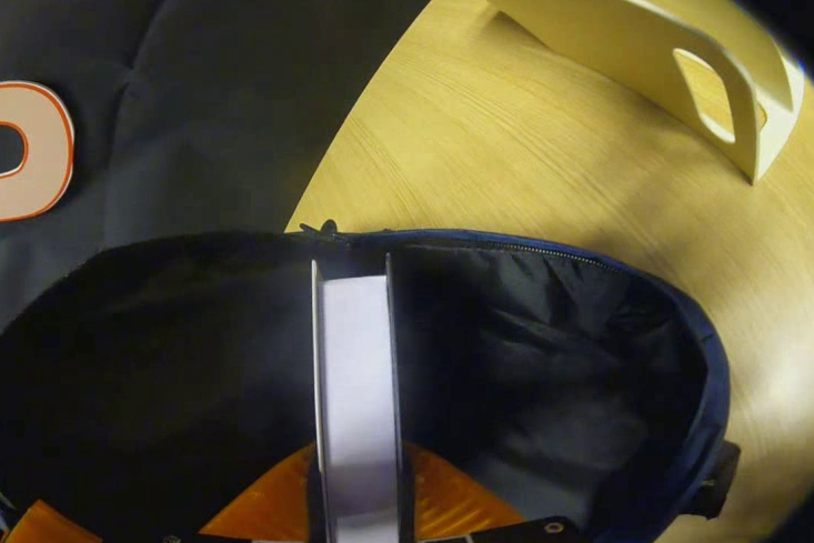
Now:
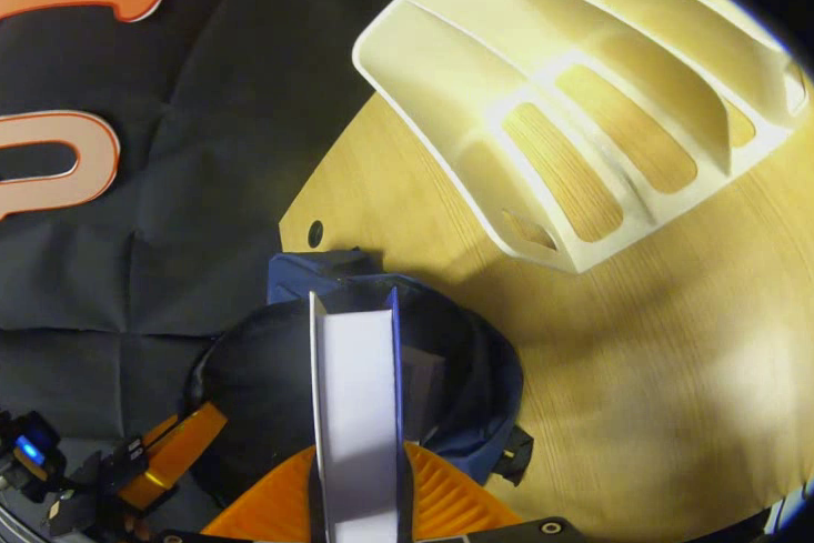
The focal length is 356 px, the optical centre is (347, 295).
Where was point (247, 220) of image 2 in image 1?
[239, 233]
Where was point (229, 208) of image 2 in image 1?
[216, 217]
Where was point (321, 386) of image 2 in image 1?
moved
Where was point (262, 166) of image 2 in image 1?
[253, 156]
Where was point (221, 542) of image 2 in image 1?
on the gripper
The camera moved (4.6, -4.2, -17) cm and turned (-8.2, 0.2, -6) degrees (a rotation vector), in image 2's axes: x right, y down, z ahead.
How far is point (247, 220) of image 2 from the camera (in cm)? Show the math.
In image 1: (239, 233)
Lens distortion: too large to triangulate
Depth by eye ≈ 75.8 cm
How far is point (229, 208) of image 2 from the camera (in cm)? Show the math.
In image 1: (216, 217)
Lens distortion: too large to triangulate
Depth by eye ≈ 70.6 cm
